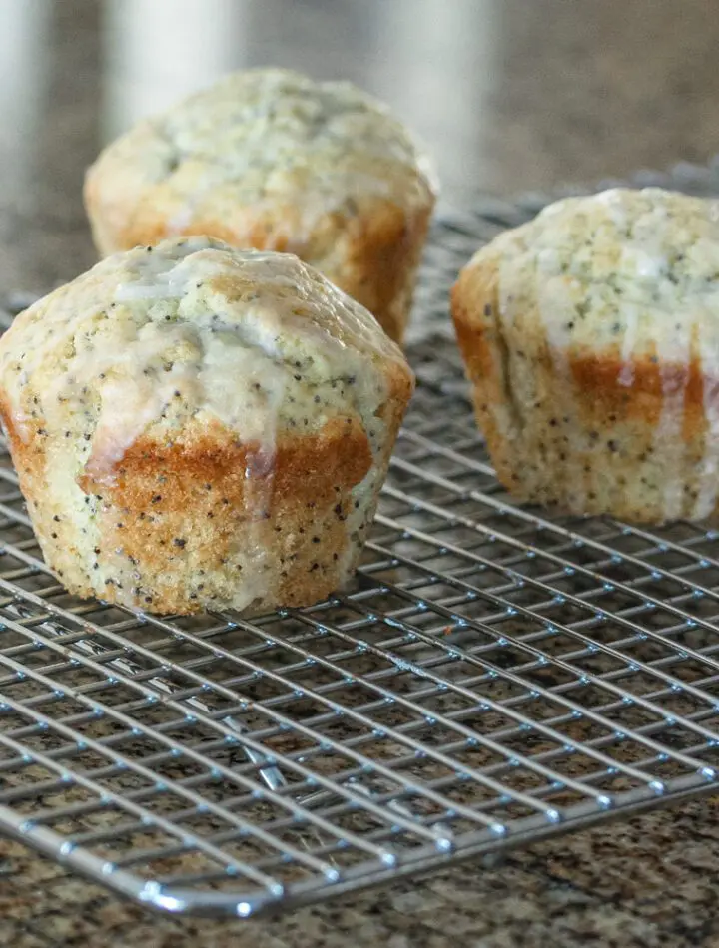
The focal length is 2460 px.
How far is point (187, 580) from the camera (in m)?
0.440
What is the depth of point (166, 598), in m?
0.442
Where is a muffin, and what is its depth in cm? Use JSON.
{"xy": [277, 183], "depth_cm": 51.7}
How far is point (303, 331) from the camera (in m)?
0.434
